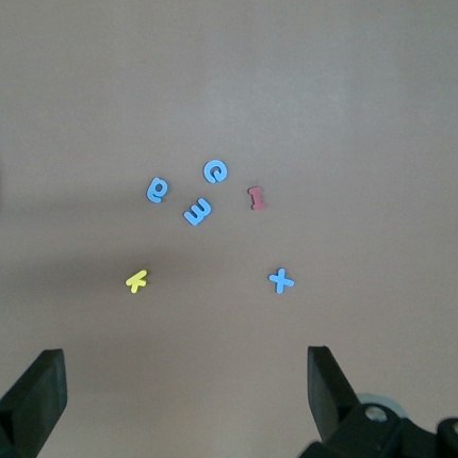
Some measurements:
1. Does a push to the right in the image carry the yellow letter located at column 135, row 282 away from or toward the dark red letter located at column 257, row 199?
toward
2. If the dark red letter located at column 257, row 199 and the yellow letter located at column 135, row 282 swapped places, which one would move leftward in the picture, the yellow letter located at column 135, row 282 or the dark red letter located at column 257, row 199?
the dark red letter
